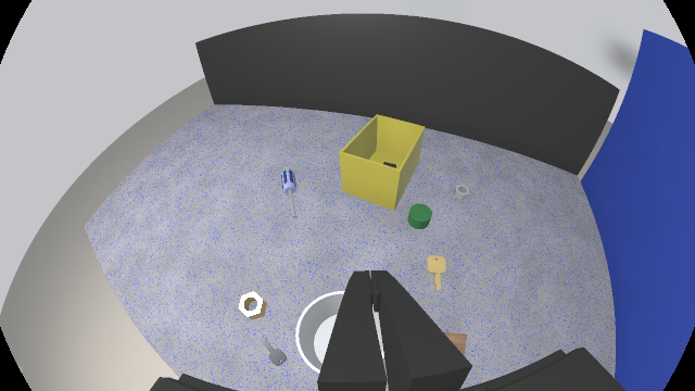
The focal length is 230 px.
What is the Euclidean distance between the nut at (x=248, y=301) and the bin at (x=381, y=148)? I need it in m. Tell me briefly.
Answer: About 0.38 metres.
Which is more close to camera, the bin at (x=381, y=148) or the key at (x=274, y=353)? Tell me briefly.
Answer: The key is closer.
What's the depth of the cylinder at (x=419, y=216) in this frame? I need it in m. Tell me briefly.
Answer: About 0.34 metres.
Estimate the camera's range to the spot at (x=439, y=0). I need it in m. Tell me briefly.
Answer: Its depth is about 1.70 metres.
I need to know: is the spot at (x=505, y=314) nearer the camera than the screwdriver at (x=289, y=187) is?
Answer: Yep
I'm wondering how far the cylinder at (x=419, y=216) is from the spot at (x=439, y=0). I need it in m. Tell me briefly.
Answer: The distance is about 2.65 metres.
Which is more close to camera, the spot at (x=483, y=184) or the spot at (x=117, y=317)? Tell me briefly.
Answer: The spot at (x=483, y=184), I think.
